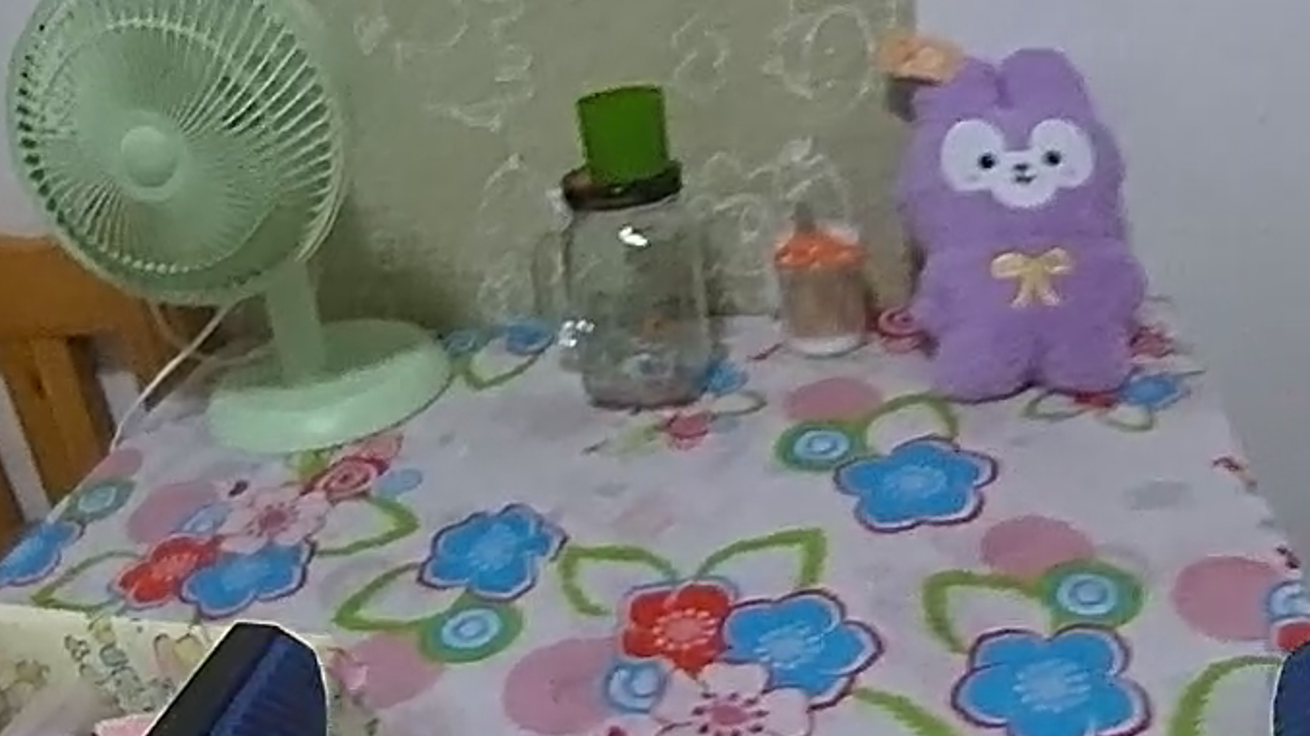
Question: The purple plush toy: how wide? Report lengths in mm. Just the number.
Answer: 126

Question: Estimate the real-world distance between the green desk fan at (178, 118) and the purple plush toy at (1015, 188). Report lengths in mm. Just the number.
Answer: 472

Question: i need the depth for the purple plush toy
Report lengths in mm. Just the number.
Answer: 686

